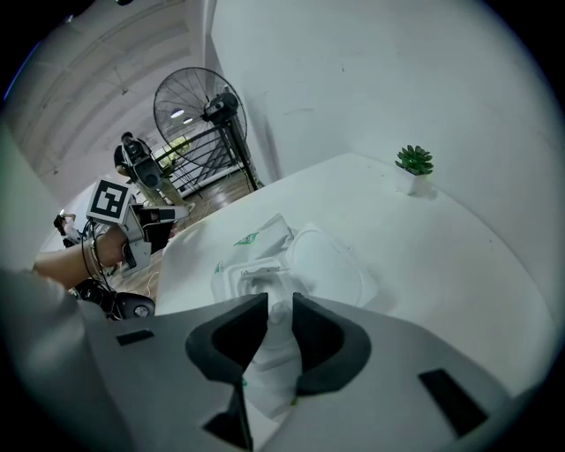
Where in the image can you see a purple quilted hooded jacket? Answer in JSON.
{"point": null}
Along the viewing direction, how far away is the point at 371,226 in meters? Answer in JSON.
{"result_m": 0.18}
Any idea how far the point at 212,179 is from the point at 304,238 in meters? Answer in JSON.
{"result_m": 3.08}
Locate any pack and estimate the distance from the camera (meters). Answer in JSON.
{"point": [251, 266], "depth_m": 0.13}
